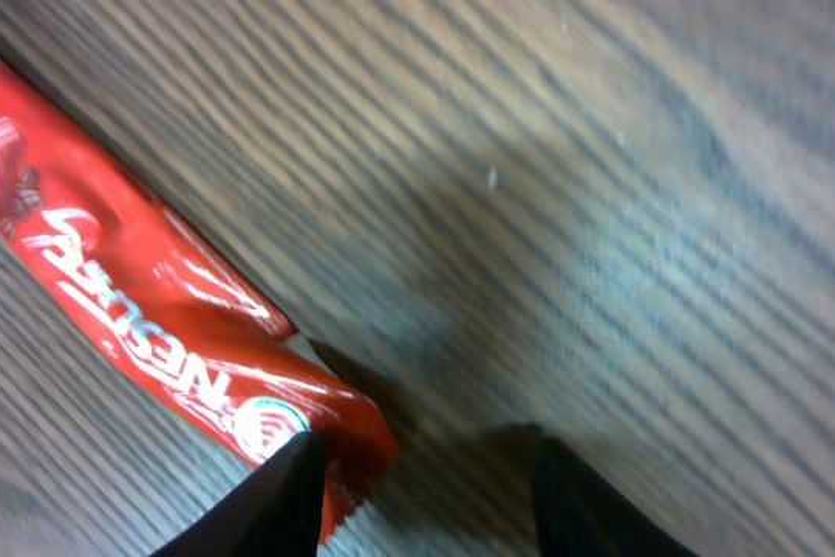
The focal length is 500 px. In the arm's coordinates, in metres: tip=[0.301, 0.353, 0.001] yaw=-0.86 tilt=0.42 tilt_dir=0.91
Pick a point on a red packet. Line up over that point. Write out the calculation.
Red packet: pixel (169, 311)
Spot straight below the gripper: (433, 449)
Offset right in the picture: about -0.056 m
Offset up in the picture: about 0.027 m
Picture right, in the arm's axes = (cos(yaw), sin(yaw)) = (cos(-0.86), sin(-0.86)) = (0.652, -0.758)
Picture up, in the arm's axes = (-sin(yaw), cos(yaw)) = (0.758, 0.652)
Move = offset right * picture right + offset up * picture up = -0.056 * (0.652, -0.758) + 0.027 * (0.758, 0.652) = (-0.016, 0.060) m
Target = tip + move = (0.301, 0.353) + (-0.016, 0.060) = (0.285, 0.413) m
Length of the move = sqrt((-0.016)^2 + 0.060^2) = 0.062 m
Lined up to begin with (within 0.02 m)? 0.062 >= 0.02, so no
